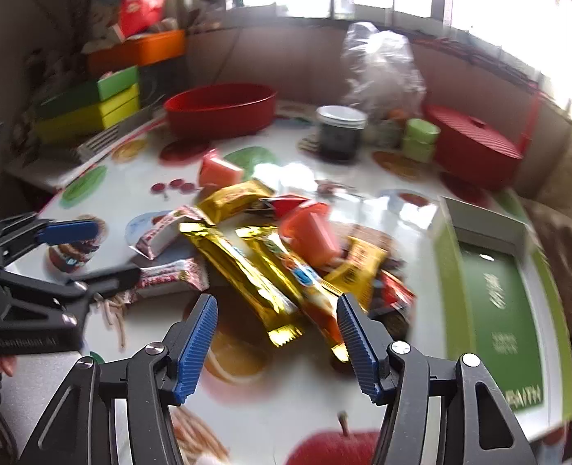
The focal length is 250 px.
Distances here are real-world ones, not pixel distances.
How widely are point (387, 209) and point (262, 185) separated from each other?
14.3cm

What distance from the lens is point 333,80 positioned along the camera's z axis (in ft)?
1.675

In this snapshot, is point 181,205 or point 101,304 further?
point 181,205

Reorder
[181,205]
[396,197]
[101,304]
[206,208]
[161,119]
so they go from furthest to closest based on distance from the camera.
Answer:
[161,119]
[396,197]
[181,205]
[206,208]
[101,304]

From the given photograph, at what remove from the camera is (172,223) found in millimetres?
214

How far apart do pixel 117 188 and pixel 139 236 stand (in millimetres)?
123

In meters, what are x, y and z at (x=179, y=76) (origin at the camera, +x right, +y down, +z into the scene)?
(-0.299, -0.447, 0.572)

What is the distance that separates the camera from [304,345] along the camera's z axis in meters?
0.162

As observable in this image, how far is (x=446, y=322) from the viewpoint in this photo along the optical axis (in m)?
0.164

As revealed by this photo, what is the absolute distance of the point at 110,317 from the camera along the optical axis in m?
0.165

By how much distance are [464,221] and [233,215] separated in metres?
0.260

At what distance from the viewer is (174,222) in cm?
21.5

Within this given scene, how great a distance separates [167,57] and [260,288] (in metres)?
0.643

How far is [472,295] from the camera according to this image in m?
0.184

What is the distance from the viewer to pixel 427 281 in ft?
0.657

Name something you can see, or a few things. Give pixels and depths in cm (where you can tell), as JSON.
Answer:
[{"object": "red bowl", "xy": [222, 108], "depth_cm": 34.8}, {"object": "dark jar", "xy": [339, 133], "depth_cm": 33.0}, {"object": "green box", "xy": [497, 307]}, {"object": "red lidded basket", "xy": [477, 143], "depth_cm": 29.2}]

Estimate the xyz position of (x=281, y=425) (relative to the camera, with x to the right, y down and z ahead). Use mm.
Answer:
(-1, 120, 123)

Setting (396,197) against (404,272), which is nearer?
(404,272)
